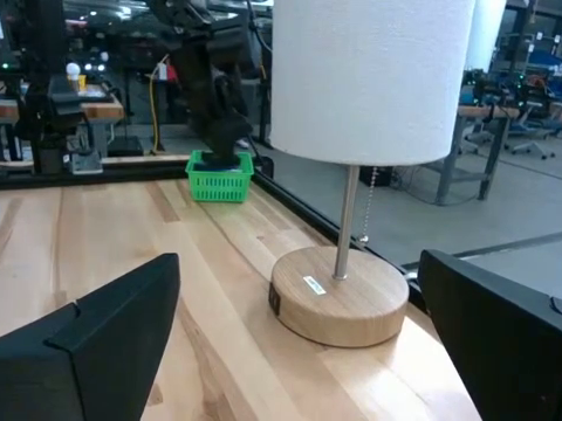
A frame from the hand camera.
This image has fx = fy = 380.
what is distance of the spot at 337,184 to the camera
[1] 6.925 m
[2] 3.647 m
2
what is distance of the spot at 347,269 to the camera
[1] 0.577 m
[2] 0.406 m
2
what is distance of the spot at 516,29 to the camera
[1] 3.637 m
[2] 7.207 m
1
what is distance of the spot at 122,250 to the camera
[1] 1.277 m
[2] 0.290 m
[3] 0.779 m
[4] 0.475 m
4
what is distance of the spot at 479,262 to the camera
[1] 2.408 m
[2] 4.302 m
1
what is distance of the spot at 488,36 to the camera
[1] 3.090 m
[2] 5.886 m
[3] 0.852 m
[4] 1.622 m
1
